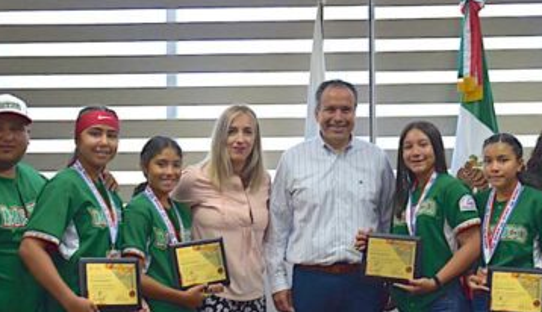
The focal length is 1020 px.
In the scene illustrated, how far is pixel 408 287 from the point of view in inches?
158

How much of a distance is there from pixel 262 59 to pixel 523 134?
151 cm

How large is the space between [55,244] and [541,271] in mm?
1782

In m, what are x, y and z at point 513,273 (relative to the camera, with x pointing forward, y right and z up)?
(3.80, 0.92, -0.44)

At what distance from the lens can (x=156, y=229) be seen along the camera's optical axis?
410 cm

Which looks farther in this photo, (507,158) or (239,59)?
(239,59)

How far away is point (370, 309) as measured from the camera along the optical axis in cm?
422

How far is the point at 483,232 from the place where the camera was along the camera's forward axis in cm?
419

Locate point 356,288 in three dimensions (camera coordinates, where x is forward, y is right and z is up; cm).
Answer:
(422, 36, -55)

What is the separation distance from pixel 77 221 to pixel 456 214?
150 cm

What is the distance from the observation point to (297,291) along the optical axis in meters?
4.30

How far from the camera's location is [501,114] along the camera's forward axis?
558cm

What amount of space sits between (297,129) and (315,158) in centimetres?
135

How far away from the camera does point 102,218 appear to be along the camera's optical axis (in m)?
3.91

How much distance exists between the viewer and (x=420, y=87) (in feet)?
18.5

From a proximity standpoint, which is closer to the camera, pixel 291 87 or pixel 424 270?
pixel 424 270

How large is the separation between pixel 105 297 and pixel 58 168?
90.0 inches

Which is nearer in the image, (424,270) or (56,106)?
(424,270)

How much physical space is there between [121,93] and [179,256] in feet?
6.94

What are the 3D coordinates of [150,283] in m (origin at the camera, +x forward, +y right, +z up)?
(3.96, -0.46, -0.49)

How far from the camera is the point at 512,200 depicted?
414 cm
